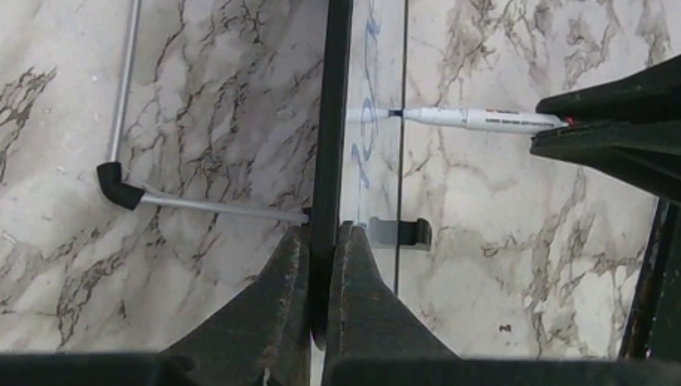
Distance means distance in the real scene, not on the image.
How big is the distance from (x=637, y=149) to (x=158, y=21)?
23.5 cm

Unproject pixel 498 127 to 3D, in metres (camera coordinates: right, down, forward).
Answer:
(0.072, -0.030, 0.292)

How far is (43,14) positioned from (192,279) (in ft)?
0.468

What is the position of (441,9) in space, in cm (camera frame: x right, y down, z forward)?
(6.8, -12.2, 42.3)

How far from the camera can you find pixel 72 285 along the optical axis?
0.928 feet

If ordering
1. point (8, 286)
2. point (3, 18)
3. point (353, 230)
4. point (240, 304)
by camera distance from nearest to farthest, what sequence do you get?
point (240, 304) < point (353, 230) < point (8, 286) < point (3, 18)

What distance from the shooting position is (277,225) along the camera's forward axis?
33.5cm

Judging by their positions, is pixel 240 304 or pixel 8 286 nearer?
pixel 240 304

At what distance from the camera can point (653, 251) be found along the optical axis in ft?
1.543

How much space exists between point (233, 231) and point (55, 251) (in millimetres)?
81

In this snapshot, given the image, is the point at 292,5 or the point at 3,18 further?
the point at 292,5

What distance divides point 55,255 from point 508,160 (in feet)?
0.906

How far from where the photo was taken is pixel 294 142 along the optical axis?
0.348 meters

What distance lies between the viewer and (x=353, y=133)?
157 millimetres

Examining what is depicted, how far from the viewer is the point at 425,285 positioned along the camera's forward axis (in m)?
0.370

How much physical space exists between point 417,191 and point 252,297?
11.33 inches

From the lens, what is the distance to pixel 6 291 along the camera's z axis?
271mm

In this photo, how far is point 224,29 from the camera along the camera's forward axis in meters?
0.342

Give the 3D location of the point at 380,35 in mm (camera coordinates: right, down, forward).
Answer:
(14, -54, 220)

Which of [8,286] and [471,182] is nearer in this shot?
[8,286]

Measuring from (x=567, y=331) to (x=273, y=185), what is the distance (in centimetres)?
21.5

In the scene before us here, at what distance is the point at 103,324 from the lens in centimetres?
28.6

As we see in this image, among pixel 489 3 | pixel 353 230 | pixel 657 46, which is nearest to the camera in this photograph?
pixel 353 230
